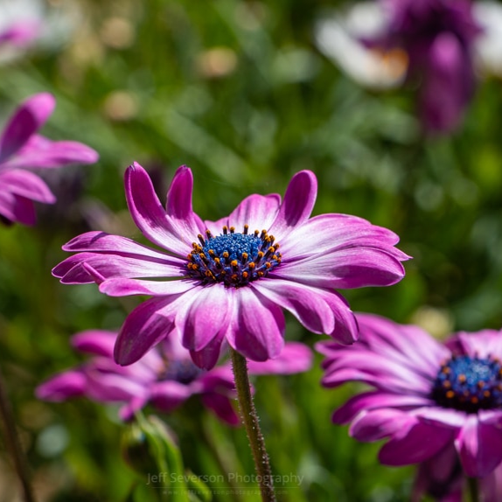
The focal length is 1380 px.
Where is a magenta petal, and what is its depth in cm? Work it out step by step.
Location: (345, 268)
Opposite edges: (275, 270), (403, 268)
Span in the image = √((403 − 275)² + (270 − 268)²) = 128 px
True span ≈ 2.1 cm
Depth = focal length × true span / span in the image = 1380 × 2.1 / 128 = 22.6 cm
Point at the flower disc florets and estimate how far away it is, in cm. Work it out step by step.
Location: (233, 257)
Opposite edges: (186, 264), (278, 252)
Span in the image = √((278 − 186)² + (264 − 252)²) = 93 px
True span ≈ 1.6 cm
Depth = focal length × true span / span in the image = 1380 × 1.6 / 93 = 23.7 cm
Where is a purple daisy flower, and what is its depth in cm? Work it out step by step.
Location: (233, 268)
Opposite edges: (52, 271), (401, 266)
Span in the image = √((401 − 52)² + (271 − 266)²) = 349 px
True span ≈ 6.0 cm
Depth = focal length × true span / span in the image = 1380 × 6.0 / 349 = 23.7 cm
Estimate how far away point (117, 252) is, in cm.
24.0
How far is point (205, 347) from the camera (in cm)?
22.5
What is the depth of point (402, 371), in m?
0.270
